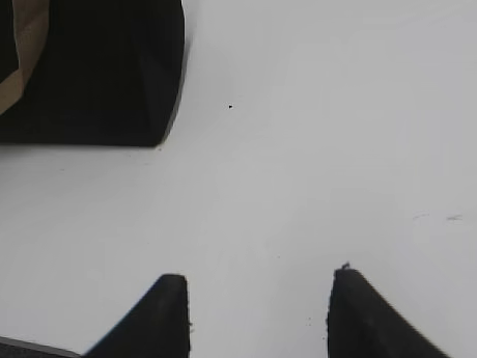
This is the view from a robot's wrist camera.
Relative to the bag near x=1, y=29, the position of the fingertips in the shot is lower.
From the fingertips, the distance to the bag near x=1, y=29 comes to 351mm.
